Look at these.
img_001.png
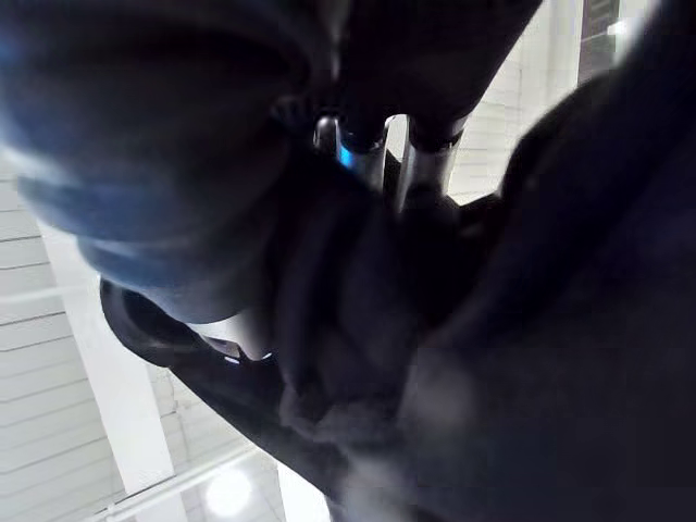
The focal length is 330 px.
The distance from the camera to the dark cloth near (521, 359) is 6.0 cm.
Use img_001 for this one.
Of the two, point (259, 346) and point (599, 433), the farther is point (259, 346).
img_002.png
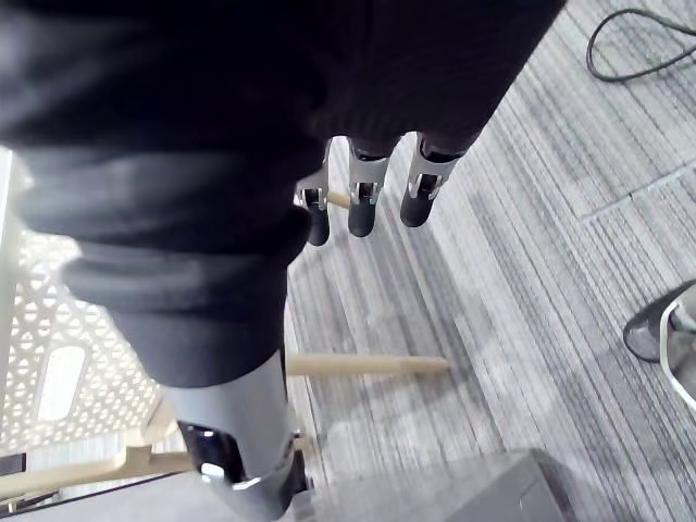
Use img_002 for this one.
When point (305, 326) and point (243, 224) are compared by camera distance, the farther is point (305, 326).
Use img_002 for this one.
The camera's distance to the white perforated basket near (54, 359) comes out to 22.4 cm.
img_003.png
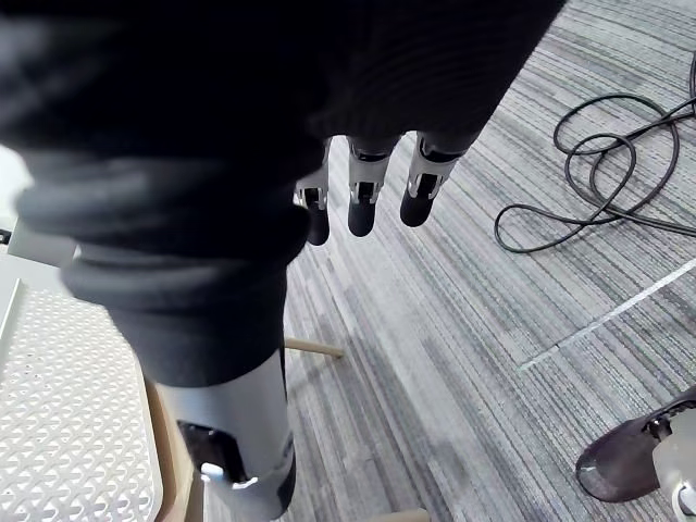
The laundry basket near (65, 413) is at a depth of 30.5 cm.
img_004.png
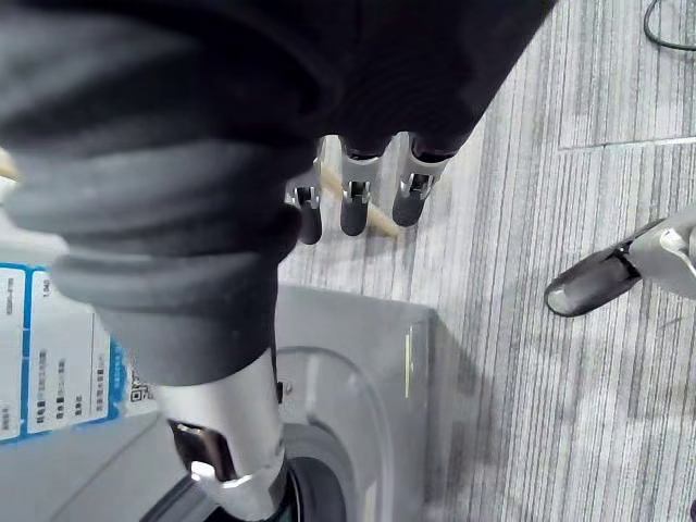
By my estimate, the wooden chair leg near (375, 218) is 58.1 cm from the camera.
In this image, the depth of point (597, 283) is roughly 47.9 cm.
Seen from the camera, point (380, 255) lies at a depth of 67.7 cm.
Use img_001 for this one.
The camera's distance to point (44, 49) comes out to 2.9 cm.
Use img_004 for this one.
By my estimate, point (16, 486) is 12.5 cm from the camera.
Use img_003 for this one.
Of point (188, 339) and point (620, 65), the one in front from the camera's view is point (188, 339).
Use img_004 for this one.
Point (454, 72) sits 6.8 cm from the camera.
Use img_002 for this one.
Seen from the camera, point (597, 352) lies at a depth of 42.1 cm.
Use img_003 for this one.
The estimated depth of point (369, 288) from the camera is 78.5 cm.
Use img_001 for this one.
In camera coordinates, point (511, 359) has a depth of 6.1 cm.
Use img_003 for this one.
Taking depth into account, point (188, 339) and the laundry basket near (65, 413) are 35.8 cm apart.
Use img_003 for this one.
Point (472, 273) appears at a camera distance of 60.7 cm.
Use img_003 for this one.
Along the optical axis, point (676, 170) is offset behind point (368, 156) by 29.6 cm.
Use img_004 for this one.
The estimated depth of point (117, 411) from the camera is 15.9 cm.
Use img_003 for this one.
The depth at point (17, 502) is 23.1 cm.
